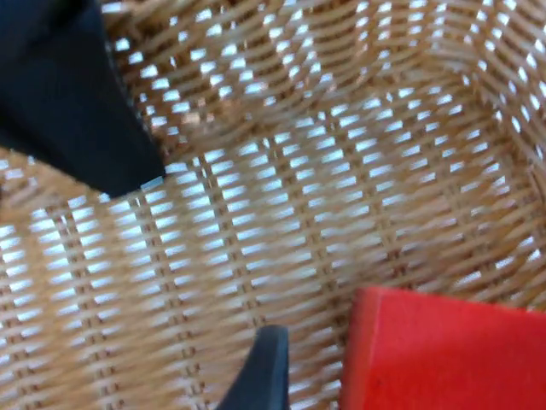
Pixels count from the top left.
Q1. I'd like the distance from the camera to pixel 136,182. [metres] Round it.
A1. 0.17 metres

Q2. Say the depth of pixel 95,67. [metres] Round it.
A2. 0.13 metres

Q3. Of the two, pixel 60,170 and pixel 159,179, which one is farther back?
A3. pixel 159,179

